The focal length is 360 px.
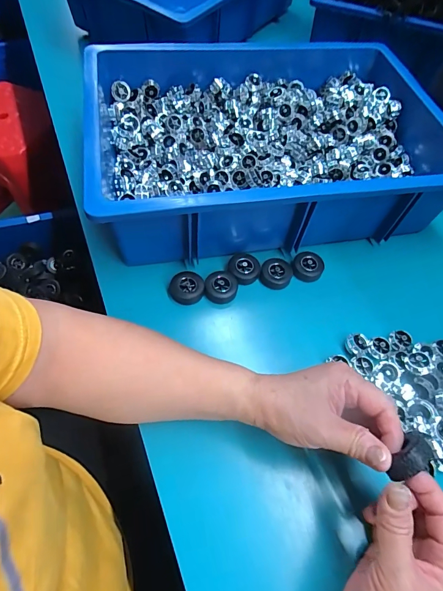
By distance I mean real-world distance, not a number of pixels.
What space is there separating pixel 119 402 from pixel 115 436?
0.237m

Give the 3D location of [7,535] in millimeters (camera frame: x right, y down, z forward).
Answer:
(-120, 135, 209)

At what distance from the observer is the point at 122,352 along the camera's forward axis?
0.982 ft

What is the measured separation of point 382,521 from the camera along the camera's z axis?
23.9 cm

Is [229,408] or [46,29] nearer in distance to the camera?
[229,408]

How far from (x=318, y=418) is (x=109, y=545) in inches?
10.75

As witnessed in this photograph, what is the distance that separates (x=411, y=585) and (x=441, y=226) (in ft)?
1.470

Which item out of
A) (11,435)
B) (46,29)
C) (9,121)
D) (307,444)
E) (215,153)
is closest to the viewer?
(11,435)

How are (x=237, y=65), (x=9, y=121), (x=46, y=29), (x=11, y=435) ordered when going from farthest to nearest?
(x=9, y=121) > (x=46, y=29) > (x=237, y=65) > (x=11, y=435)

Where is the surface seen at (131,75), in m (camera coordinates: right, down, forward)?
(-0.131, -0.325, 0.517)

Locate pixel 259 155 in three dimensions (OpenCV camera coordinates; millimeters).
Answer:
(56, -201, 499)

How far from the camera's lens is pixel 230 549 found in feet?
0.971

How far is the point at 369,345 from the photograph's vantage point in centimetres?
38.6

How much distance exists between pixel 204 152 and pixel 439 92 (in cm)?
35.3

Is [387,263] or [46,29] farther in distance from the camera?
[46,29]

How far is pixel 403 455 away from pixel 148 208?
11.28 inches

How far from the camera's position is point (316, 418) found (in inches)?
10.44

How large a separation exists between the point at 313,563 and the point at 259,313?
0.315m

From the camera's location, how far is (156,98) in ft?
1.728

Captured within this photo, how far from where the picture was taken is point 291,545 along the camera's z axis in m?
0.294

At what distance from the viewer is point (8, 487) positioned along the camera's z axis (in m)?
0.218

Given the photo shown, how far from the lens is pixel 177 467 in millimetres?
319

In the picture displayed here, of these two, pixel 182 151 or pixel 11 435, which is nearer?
pixel 11 435
